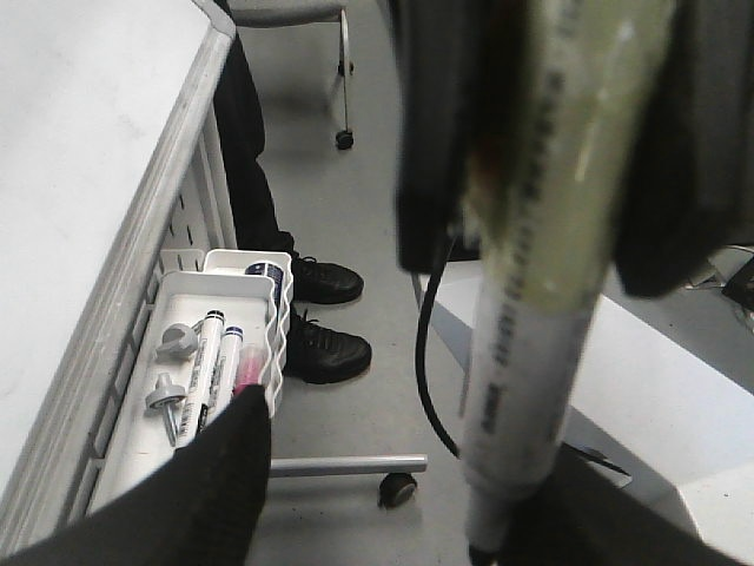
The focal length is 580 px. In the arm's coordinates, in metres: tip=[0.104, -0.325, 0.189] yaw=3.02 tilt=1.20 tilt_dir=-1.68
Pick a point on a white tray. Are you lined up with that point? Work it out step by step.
White tray: at (139, 448)
Where the gripper would land if it went straight down: (375, 424)
Offset right in the image ≈ -0.144 m
Offset up in the image ≈ 0.128 m, after correcting for the viewing angle (in raw pixels, the point is below the landing spot)
Image right, in the arm's axes = (cos(yaw), sin(yaw)) = (cos(3.02), sin(3.02)) = (-0.993, 0.121)
Image up, in the arm's axes = (-sin(yaw), cos(yaw)) = (-0.121, -0.993)
Move = offset right * image right + offset up * image up = -0.144 * (-0.993, 0.121) + 0.128 * (-0.121, -0.993) = (0.128, -0.145) m
New position = tip + move = (0.104, -0.325) + (0.128, -0.145) = (0.232, -0.470) m
Distance to move = sqrt(0.128^2 + (-0.145)^2) = 0.193 m
Lined up (within 0.02 m)? 0.193 >= 0.02, so no
